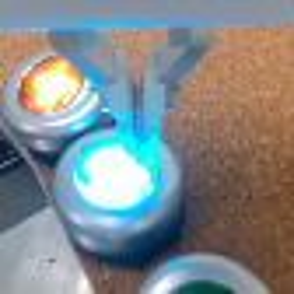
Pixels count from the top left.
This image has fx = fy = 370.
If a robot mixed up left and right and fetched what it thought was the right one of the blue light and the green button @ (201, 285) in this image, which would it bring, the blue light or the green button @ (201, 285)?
the blue light
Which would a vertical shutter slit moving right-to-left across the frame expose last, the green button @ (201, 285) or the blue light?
the blue light
